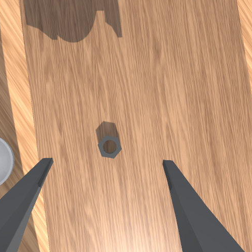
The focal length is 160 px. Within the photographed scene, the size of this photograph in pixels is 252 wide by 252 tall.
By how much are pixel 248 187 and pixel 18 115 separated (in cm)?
39.5

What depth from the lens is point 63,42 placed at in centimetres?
25.7

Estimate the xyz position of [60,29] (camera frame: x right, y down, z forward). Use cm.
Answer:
(-10.6, -15.5, 25.8)

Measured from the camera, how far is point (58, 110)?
24.8 cm

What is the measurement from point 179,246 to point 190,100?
0.779 feet

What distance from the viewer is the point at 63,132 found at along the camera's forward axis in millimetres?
247

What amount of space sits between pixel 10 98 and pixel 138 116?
0.20 meters

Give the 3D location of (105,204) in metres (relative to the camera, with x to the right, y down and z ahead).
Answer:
(-0.032, 0.124, 0.245)

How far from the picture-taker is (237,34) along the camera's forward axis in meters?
0.29

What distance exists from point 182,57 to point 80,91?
7.11 inches

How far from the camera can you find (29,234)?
232mm

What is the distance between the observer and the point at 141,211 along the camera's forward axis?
0.25 m

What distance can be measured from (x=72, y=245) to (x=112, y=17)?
0.37 meters

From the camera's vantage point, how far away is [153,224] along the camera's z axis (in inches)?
9.85

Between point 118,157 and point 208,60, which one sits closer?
point 118,157

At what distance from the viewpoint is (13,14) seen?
255 mm

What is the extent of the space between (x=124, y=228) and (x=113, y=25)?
32.9cm

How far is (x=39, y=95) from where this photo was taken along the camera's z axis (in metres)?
0.25

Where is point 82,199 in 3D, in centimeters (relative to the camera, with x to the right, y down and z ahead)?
(-6.9, 11.4, 24.2)

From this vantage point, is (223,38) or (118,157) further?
(223,38)
